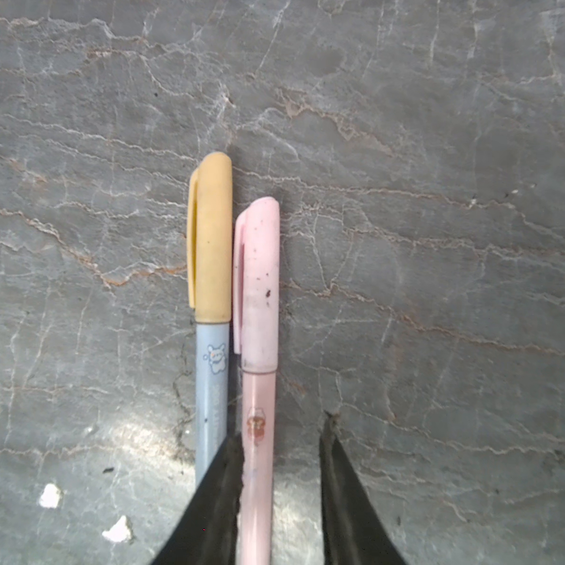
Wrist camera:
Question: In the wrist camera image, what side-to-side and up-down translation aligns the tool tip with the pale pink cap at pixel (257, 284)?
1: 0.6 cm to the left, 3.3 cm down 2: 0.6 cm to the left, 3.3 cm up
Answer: 2

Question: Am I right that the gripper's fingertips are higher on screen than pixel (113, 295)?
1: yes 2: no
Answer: 2

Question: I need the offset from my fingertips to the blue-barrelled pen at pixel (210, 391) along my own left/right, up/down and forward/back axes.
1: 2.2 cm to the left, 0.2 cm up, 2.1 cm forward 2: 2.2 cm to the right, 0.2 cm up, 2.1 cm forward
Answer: 1

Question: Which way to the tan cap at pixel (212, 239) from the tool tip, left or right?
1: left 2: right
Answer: 1

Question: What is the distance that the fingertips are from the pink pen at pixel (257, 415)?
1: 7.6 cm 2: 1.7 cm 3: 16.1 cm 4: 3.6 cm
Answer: 2

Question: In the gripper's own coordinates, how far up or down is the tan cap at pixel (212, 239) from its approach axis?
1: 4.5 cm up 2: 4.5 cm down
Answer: 1

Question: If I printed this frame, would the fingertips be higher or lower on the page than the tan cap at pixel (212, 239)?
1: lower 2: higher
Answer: 1

